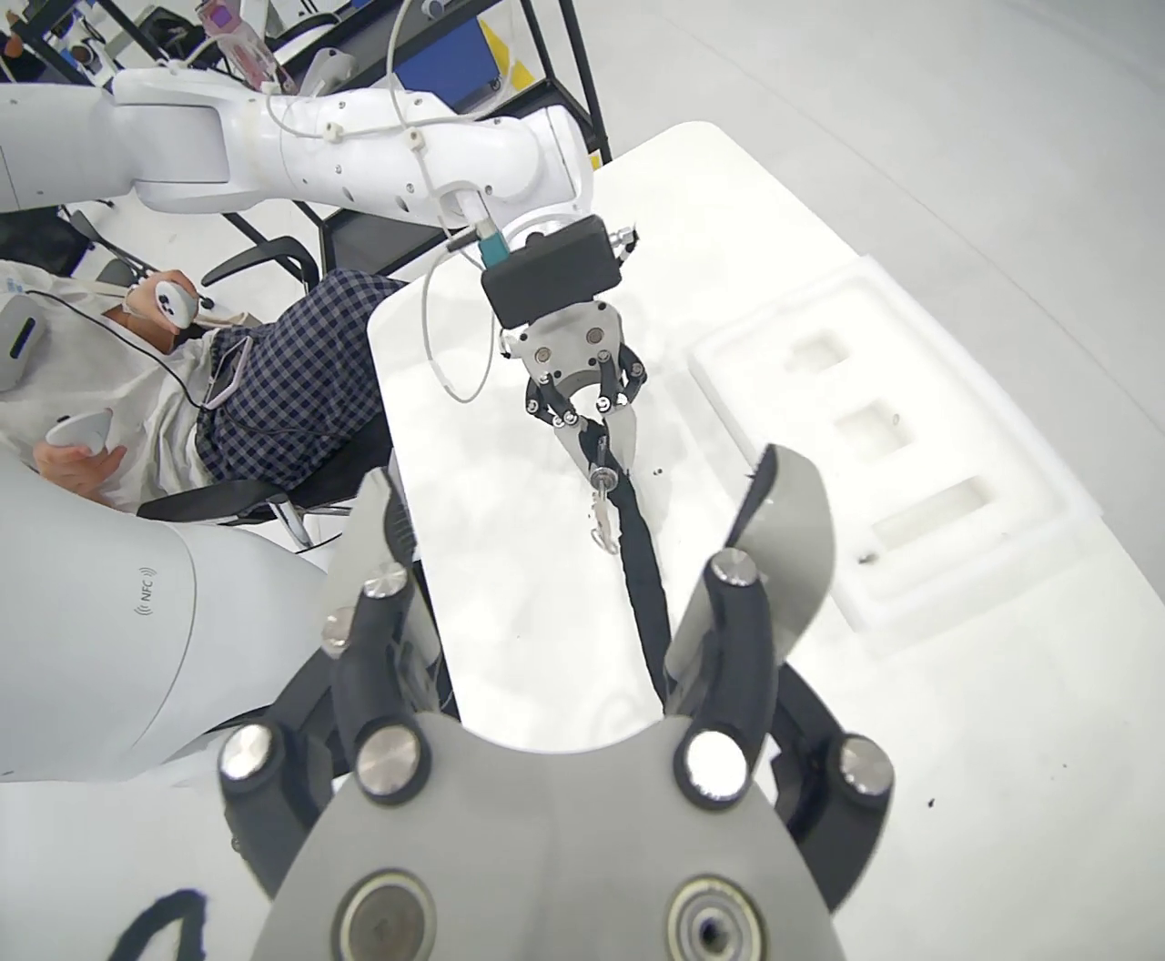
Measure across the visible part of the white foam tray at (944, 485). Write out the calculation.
True size: about 30.2 cm
Opposite edges: (800, 291), (981, 577)
Size in pixels = sqrt((981 - 800)^2 + (577 - 291)^2) = 338 px
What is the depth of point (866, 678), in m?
0.35
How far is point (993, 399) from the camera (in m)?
0.36
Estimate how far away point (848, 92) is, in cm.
132.0
